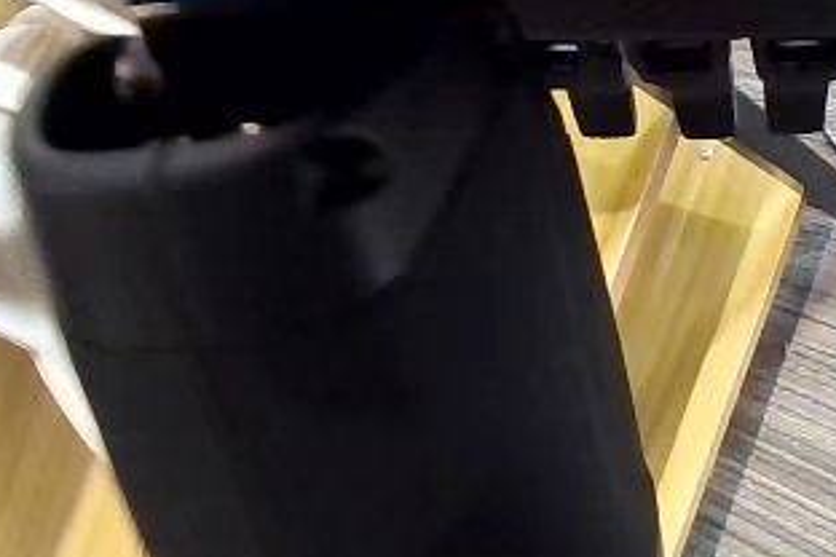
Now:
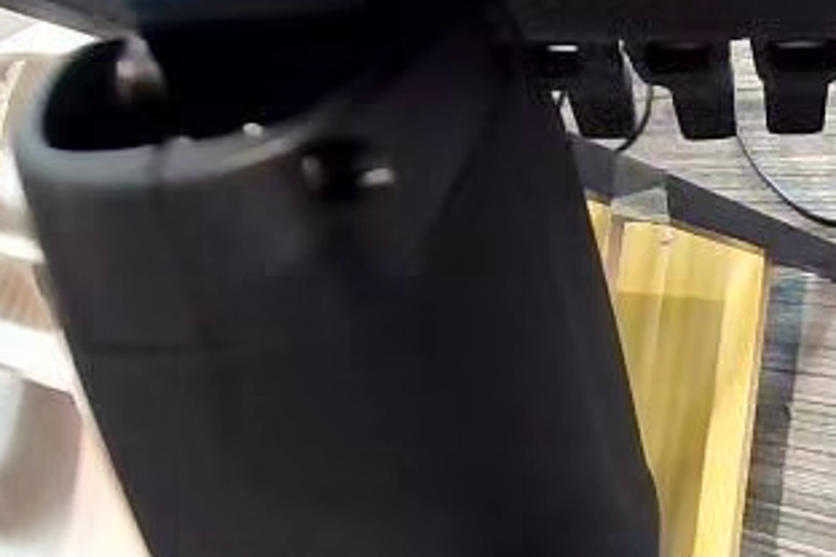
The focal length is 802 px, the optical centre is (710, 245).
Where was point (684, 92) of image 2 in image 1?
on the gripper
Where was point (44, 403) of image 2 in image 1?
hidden
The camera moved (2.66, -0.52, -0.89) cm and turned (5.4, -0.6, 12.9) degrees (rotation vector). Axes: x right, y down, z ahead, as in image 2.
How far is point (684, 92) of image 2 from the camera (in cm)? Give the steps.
Match in image 1: it moves with the camera, so can't triangulate
Depth: about 10.7 cm
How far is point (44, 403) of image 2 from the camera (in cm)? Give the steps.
Match in image 1: hidden, so can't triangulate
Depth: about 27.0 cm
